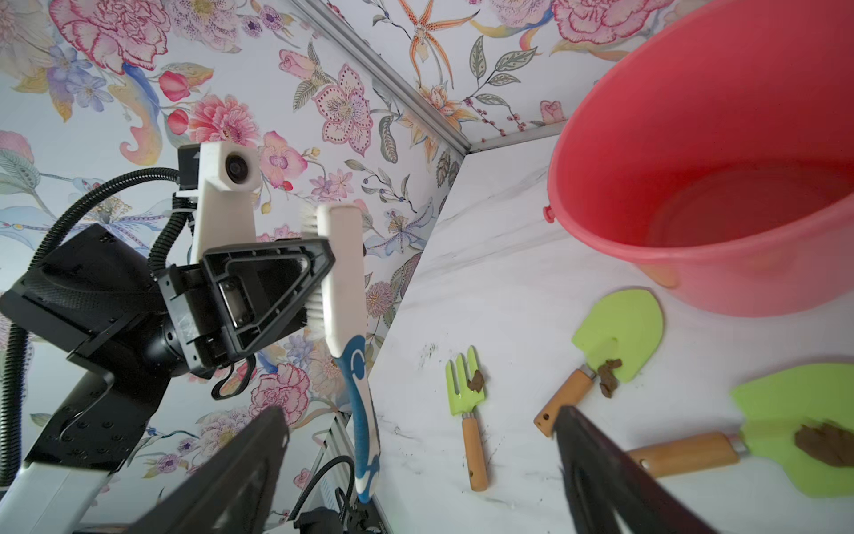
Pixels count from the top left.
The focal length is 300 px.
* **sideways alignment to the hand trowel seen at column 621, row 329:** 9.2 in right.
